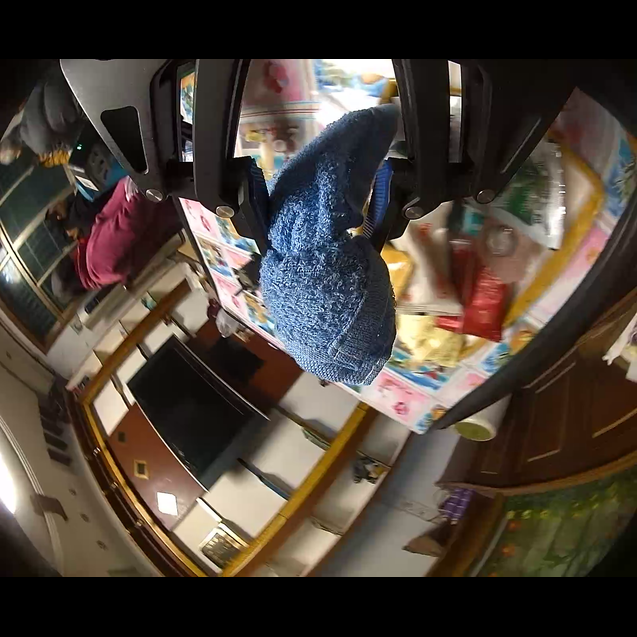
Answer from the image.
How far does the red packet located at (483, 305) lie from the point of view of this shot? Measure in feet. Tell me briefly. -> The depth is 0.7 ft.
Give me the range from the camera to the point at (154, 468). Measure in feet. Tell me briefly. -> Its depth is about 4.2 ft.
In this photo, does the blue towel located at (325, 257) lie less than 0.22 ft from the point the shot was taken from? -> No
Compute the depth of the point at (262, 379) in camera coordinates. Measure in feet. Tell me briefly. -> About 5.8 ft from the camera.
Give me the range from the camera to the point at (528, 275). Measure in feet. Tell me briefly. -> The depth is 0.6 ft.
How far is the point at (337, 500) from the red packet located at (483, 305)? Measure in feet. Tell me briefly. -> Roughly 5.1 ft in a straight line.
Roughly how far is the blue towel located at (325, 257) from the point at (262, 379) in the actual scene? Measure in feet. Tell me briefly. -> ~5.9 ft
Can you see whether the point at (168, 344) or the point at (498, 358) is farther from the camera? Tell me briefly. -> The more distant is the point at (168, 344).
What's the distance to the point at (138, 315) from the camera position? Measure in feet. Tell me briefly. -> Maybe 7.1 ft.
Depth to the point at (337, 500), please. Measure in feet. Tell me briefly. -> Around 4.0 ft.
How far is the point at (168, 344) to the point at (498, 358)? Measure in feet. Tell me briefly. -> Looks like 7.4 ft.
